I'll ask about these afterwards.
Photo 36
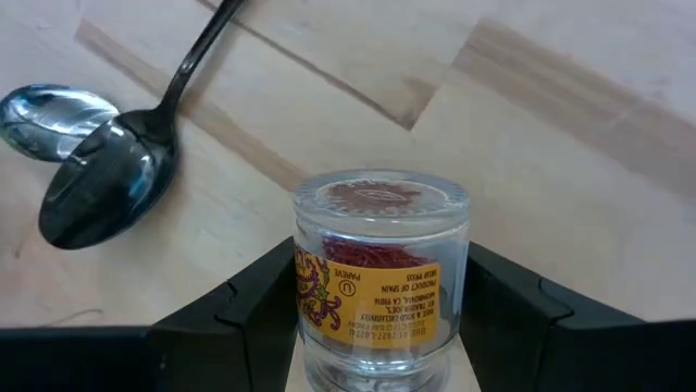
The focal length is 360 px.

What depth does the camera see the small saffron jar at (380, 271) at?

7.0 cm.

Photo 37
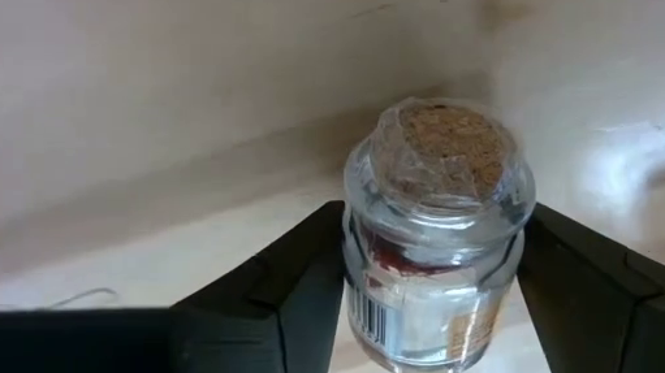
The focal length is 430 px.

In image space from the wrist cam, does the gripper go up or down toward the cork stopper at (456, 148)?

Up.

